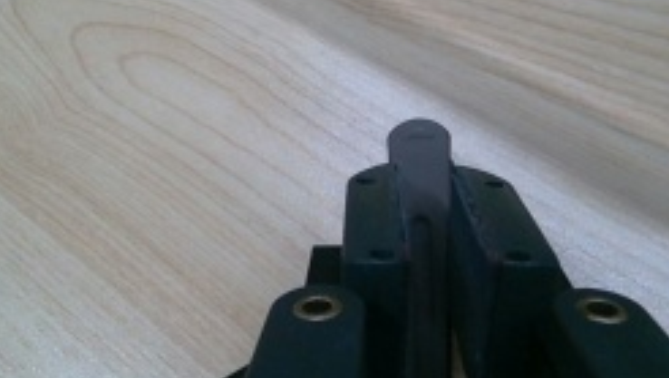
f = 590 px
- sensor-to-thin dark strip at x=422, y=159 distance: 10.0 centimetres.
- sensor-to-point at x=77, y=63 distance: 16.7 centimetres.
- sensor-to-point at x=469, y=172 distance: 9.7 centimetres.
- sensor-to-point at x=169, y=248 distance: 13.1 centimetres.
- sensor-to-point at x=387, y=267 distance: 7.5 centimetres.
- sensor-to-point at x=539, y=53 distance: 14.2 centimetres.
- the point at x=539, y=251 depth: 7.5 centimetres.
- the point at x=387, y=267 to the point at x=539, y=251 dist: 2.0 centimetres.
